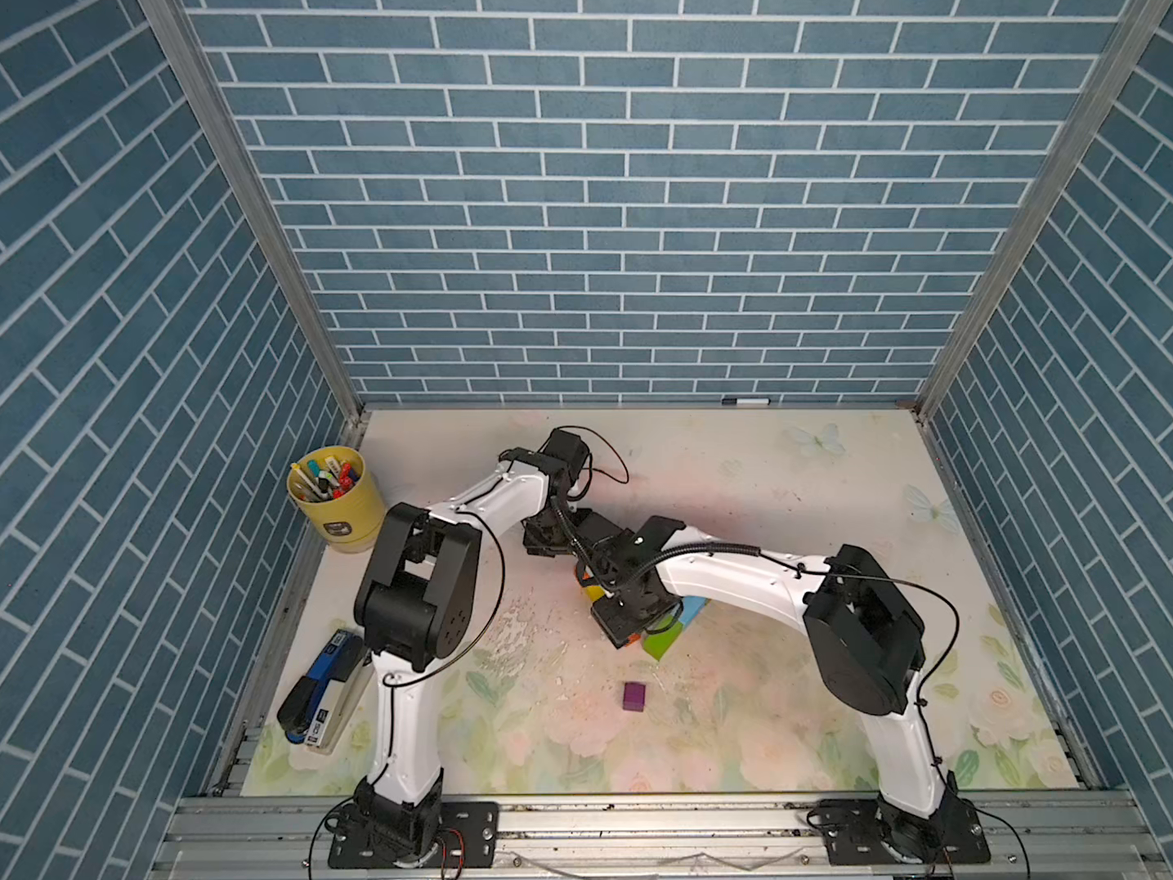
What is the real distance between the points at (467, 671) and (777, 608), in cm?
52.2
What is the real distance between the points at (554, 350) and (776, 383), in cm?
45.5
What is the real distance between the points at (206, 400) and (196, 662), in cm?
35.6
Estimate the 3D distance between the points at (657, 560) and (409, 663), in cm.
25.9
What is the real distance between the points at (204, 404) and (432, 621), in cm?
53.8
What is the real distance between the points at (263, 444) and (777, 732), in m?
0.895
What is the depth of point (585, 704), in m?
0.859
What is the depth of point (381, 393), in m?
1.253
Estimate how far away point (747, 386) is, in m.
1.248
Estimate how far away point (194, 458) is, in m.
0.799
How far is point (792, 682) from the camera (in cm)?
88.0
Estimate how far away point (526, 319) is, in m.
1.112
